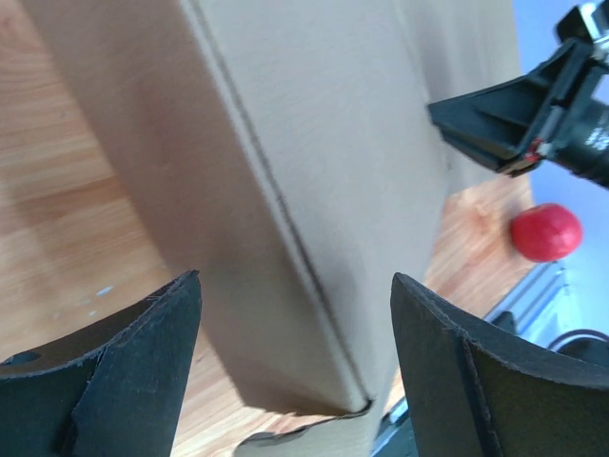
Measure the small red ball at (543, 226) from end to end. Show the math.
True span ≈ 7.2 cm
Edges: (534, 207), (559, 258)
Span in pixels = √((559 - 534)² + (258 - 207)²) = 57 px
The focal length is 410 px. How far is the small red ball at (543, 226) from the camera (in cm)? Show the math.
Depth = focal length · true span / span in pixels = 410 · 7.2 / 57 = 51.8 cm
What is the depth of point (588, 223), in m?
0.615
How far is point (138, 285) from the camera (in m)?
0.247
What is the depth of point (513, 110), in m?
0.310
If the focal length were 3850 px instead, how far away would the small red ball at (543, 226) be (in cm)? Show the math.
Depth = focal length · true span / span in pixels = 3850 · 7.2 / 57 = 486.3 cm
